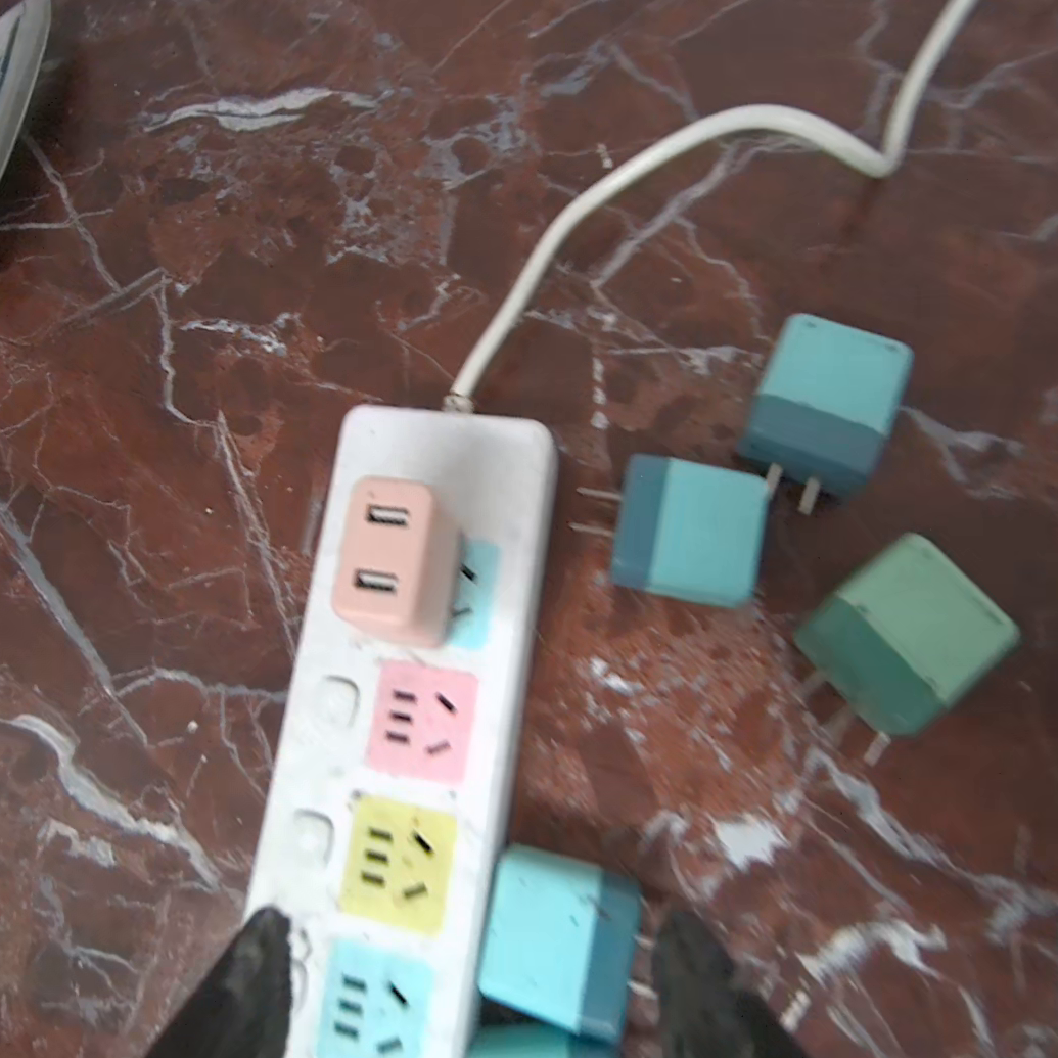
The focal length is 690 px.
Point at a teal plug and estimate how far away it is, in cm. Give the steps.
Position in the image: (561, 935)
Endpoints: (486, 929), (633, 955)
Size in pixels = √((633 - 486)² + (955 - 929)²) = 149 px
True size ≈ 4.5 cm
Depth = focal length · true size / size in pixels = 690 · 4.5 / 149 = 20.8 cm
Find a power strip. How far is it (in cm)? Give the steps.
Position in the image: (377, 837)
Endpoints: (275, 767), (508, 803)
Size in pixels = √((508 - 275)² + (803 - 767)²) = 236 px
True size ≈ 8.1 cm
Depth = focal length · true size / size in pixels = 690 · 8.1 / 236 = 23.7 cm
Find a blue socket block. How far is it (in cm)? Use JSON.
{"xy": [833, 381], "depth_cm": 23.1}
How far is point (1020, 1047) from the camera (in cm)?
20.5
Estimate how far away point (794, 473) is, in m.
0.242
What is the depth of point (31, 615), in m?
0.304
